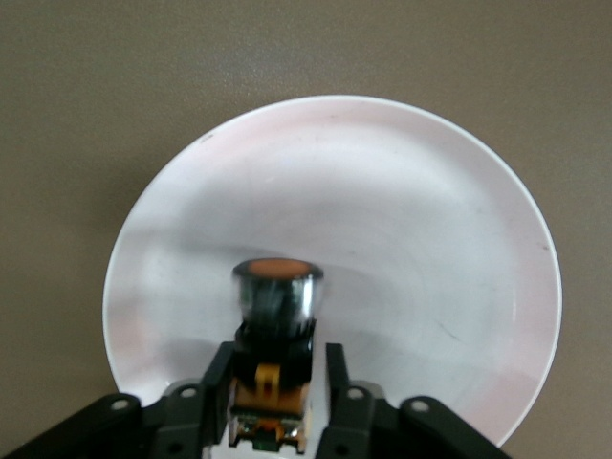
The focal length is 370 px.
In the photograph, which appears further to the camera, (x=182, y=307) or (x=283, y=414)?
(x=182, y=307)

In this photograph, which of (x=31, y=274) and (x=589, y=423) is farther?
(x=589, y=423)

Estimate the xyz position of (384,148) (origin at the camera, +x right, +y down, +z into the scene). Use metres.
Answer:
(0.030, -0.032, 0.143)

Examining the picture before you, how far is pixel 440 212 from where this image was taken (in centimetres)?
15.2

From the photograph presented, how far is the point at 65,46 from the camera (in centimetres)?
14.2

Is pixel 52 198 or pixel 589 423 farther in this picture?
pixel 589 423

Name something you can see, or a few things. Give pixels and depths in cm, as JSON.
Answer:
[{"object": "orange switch", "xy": [274, 315], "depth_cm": 13.1}]

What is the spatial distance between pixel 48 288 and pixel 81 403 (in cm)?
6.0

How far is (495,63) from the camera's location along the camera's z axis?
14.8 cm

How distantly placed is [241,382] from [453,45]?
154 mm

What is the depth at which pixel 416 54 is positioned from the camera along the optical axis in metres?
0.147

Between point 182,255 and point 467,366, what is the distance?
0.455ft

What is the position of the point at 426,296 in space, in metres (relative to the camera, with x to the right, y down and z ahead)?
(0.052, 0.029, 0.164)

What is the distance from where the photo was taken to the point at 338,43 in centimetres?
14.5

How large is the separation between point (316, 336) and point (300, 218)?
5.5cm

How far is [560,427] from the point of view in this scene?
0.621 ft

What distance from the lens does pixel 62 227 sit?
0.519 feet

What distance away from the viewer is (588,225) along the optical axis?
16.5 centimetres
